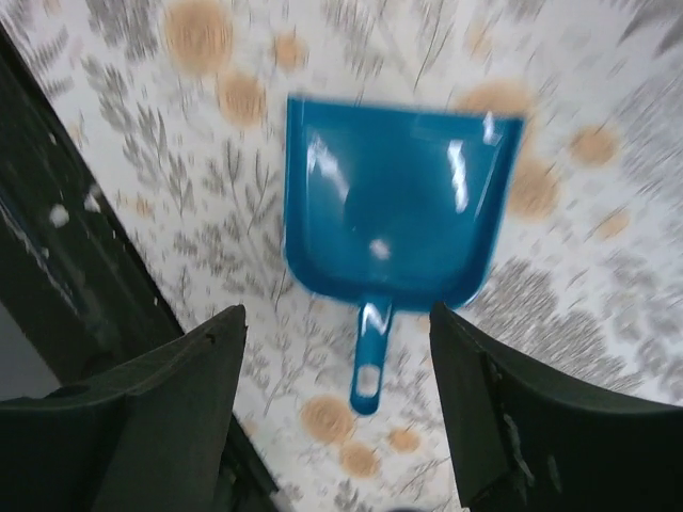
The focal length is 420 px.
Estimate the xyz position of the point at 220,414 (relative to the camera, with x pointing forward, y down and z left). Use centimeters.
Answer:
(11.7, 4.3, 3.4)

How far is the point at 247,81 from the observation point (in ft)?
0.788

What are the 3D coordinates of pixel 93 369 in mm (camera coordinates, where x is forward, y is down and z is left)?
(315, 83, 189)

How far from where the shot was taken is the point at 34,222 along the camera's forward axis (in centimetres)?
29.1

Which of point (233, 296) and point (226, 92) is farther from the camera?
point (233, 296)

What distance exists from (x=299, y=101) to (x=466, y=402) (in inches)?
7.46

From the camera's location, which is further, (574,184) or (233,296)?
(233,296)

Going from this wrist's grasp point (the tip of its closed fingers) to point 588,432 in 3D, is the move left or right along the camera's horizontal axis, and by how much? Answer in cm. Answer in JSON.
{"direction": "right", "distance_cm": 3.3}

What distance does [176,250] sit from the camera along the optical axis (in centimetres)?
27.9

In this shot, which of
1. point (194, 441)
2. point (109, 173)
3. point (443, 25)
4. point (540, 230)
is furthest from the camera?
point (109, 173)

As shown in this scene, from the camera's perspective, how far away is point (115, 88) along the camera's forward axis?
25.3cm

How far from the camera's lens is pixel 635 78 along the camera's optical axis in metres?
0.210

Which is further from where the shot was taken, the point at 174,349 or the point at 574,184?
the point at 574,184

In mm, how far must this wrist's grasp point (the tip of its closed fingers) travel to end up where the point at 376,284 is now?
114

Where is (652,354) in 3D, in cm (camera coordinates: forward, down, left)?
(25.0, 5.7, -18.7)

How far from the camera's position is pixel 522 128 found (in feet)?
0.737

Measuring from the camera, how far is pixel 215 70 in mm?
241

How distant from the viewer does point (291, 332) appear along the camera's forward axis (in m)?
0.284

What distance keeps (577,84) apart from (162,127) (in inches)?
9.29

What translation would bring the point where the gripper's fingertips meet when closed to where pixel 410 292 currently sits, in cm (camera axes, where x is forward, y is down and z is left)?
(10.9, 0.1, -4.3)

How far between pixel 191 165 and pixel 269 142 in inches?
2.09

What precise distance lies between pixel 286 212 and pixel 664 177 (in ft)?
0.677

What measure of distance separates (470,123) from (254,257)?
0.152 metres

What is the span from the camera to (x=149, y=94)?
251mm

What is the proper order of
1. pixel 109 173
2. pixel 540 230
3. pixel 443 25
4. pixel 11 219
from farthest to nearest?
pixel 11 219
pixel 109 173
pixel 540 230
pixel 443 25

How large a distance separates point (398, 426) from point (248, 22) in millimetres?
271

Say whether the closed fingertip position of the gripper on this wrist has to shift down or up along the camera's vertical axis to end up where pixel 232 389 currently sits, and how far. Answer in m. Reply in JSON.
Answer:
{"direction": "down", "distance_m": 0.021}
